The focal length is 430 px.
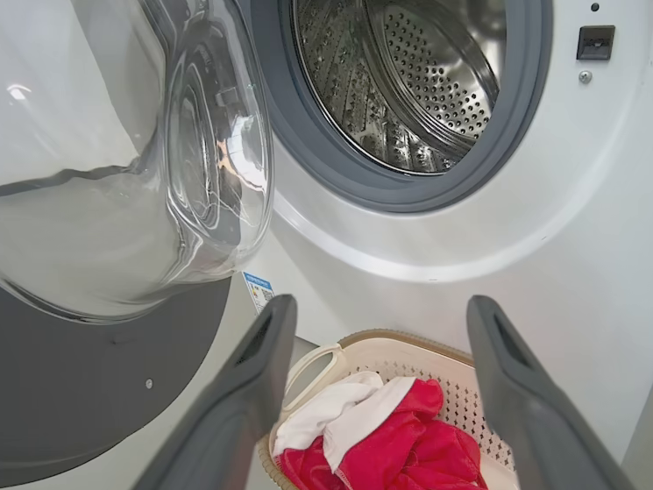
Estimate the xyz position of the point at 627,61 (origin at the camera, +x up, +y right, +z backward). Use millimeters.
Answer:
(124, 201, -276)

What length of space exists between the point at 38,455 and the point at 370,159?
43.8 cm

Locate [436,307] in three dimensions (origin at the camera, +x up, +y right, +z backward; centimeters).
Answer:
(-7.3, 12.6, -48.7)

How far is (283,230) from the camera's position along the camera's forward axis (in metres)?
0.605

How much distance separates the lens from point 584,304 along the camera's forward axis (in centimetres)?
36.7

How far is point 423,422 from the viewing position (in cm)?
49.1

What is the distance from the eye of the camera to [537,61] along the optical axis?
315mm

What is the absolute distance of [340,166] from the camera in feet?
1.745

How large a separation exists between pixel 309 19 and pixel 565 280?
42.4cm

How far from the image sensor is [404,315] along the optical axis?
1.751 feet

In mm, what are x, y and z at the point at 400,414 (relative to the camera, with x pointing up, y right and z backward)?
(-190, 81, -465)

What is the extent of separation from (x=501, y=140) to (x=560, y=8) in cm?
10.3

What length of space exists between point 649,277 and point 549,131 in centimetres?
14.2

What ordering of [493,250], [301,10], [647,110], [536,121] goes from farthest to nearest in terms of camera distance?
[301,10] > [493,250] > [536,121] > [647,110]

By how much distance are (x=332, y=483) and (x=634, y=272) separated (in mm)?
347

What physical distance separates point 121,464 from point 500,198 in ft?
2.123

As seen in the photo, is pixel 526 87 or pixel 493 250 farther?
pixel 493 250

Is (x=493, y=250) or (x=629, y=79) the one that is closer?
(x=629, y=79)

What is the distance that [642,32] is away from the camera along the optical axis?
10.28 inches

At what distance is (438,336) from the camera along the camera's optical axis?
512 mm

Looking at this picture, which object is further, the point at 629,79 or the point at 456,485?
the point at 456,485

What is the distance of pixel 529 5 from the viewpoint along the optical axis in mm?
301

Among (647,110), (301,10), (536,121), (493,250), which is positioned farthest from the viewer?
(301,10)
